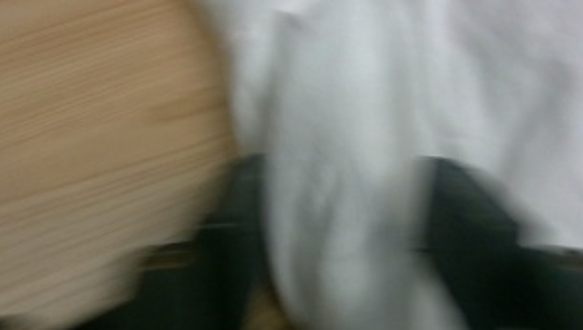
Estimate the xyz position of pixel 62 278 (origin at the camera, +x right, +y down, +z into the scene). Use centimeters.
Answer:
(-5.4, 2.7, 9.9)

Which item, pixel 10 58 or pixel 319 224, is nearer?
pixel 319 224

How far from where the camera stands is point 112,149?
116mm

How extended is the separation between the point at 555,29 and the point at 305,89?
0.090 metres

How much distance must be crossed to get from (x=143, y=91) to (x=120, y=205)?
0.120ft

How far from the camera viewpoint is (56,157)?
0.372 feet

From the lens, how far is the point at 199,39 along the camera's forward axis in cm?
13.3

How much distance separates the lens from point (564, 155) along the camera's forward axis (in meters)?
0.108

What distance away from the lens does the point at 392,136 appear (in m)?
0.109

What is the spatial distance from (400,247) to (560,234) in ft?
0.127

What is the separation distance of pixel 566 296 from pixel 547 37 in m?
0.107

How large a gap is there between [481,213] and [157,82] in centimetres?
9.8

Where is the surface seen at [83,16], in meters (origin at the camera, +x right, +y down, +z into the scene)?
(-0.067, -0.048, 0.138)

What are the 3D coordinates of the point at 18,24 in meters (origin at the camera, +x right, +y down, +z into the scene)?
(-0.085, -0.044, 0.134)

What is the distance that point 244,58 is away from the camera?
0.121 meters

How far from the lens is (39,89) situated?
123mm

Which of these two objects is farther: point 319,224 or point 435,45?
point 435,45

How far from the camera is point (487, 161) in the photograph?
0.105m

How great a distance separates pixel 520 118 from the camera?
0.115m

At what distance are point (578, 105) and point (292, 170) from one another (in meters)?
0.087

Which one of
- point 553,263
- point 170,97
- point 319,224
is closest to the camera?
point 553,263

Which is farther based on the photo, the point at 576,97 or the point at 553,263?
the point at 576,97

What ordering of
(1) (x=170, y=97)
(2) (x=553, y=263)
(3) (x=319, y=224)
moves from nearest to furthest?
(2) (x=553, y=263), (3) (x=319, y=224), (1) (x=170, y=97)
